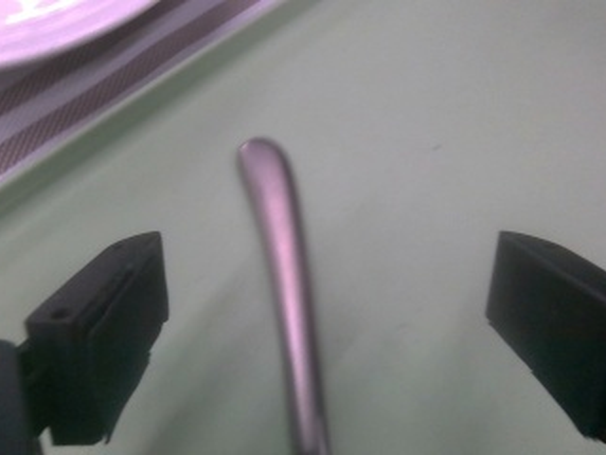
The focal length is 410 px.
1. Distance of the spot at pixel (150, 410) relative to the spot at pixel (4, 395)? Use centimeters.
About 7.6 centimeters, straight-line.
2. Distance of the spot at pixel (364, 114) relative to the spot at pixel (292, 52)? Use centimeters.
About 4.4 centimeters, straight-line.
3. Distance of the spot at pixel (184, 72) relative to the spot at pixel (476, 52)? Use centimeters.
About 13.8 centimeters, straight-line.
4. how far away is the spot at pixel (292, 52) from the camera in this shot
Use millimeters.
181 millimeters, roughly.
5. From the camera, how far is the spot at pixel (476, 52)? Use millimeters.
About 200 millimeters.
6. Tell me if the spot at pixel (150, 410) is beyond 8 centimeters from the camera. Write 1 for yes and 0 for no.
1
